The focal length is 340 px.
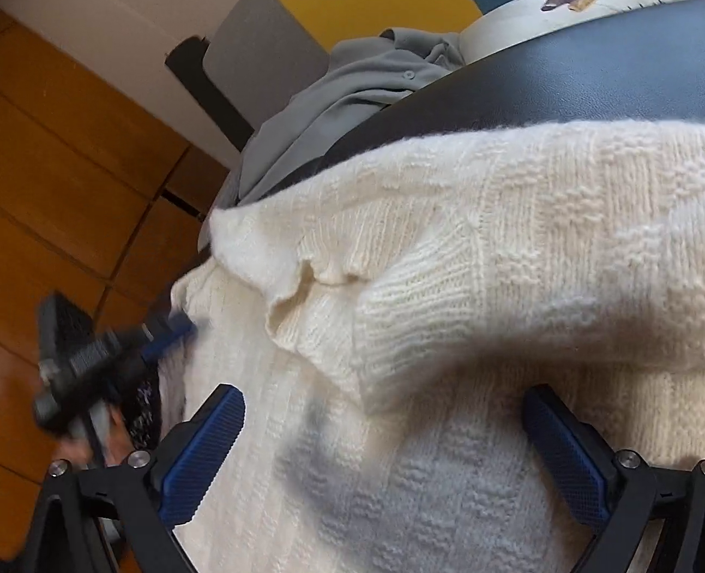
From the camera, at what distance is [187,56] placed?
0.88m

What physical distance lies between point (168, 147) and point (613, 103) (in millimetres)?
1570

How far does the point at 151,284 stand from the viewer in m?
1.12

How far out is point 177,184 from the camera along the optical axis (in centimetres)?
126.1

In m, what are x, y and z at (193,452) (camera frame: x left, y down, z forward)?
(0.042, 0.042, 0.072)

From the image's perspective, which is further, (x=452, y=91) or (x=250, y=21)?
(x=250, y=21)

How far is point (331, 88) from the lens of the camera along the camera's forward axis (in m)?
0.63

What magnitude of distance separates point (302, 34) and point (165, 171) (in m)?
0.86

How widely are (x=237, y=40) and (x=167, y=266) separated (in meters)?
0.86

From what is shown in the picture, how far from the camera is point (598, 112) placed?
4.66 inches

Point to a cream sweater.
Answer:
[492, 287]

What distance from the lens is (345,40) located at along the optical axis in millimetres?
683

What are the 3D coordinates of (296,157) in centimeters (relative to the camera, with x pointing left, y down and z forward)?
(12.3, -27.6, 68.0)

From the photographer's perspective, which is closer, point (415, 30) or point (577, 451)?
point (577, 451)

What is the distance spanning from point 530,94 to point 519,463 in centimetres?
20.1

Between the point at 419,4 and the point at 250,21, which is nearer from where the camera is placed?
the point at 419,4

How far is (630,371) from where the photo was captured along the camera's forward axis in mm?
70

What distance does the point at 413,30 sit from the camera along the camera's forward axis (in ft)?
1.87
